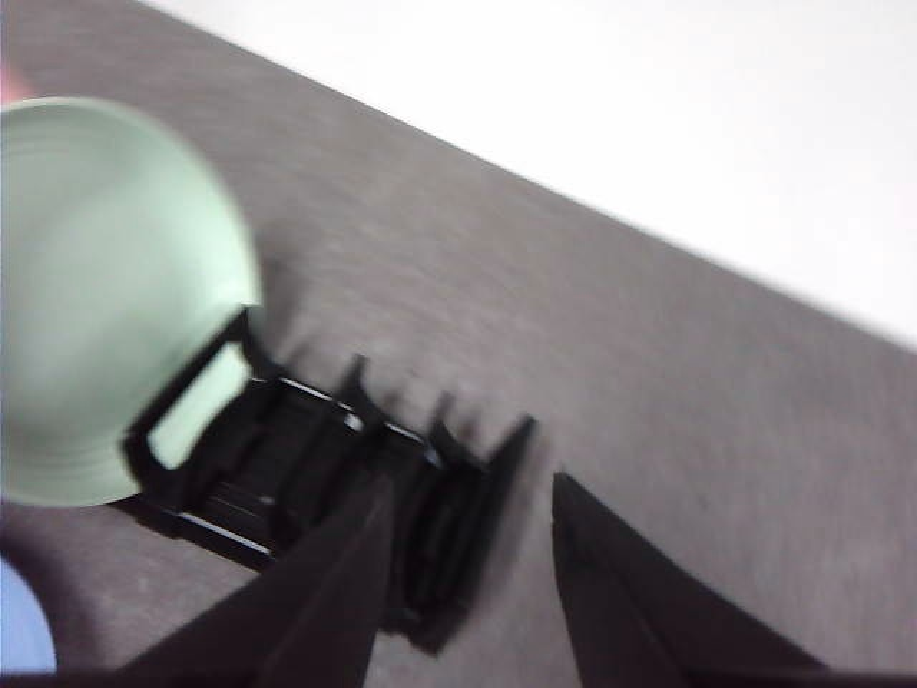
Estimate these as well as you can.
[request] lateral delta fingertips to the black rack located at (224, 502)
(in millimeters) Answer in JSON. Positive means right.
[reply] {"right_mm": -139}
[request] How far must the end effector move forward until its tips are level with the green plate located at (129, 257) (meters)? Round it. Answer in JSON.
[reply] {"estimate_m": 0.26}
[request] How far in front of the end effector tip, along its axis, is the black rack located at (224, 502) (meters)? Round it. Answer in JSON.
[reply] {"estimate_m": 0.20}
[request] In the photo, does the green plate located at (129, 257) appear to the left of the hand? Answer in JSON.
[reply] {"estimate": true}
